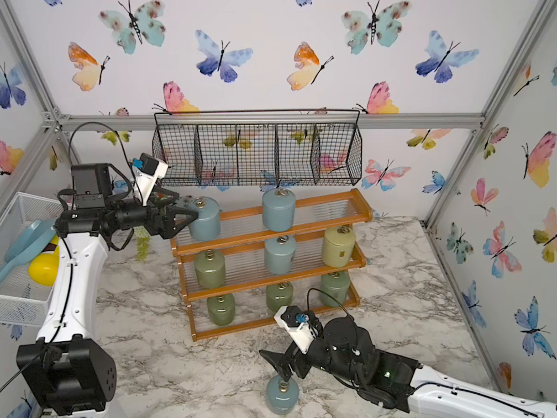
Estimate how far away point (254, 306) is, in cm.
102.0
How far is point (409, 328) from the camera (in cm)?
98.1
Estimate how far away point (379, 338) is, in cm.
96.3
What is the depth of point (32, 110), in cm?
90.2
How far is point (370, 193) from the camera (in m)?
1.16
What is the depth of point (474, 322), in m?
1.03
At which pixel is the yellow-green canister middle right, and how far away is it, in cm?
(338, 246), 87.1 cm
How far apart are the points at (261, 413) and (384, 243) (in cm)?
69.6
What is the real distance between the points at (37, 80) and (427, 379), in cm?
106.8
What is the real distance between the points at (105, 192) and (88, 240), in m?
0.13
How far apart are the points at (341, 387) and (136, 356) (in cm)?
54.2
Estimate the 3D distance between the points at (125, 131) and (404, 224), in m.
0.98
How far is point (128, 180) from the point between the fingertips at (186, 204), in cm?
13.7
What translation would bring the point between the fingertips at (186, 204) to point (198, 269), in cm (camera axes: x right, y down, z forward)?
1.3, 14.4, 9.3
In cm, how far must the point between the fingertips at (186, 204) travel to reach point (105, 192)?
17.4
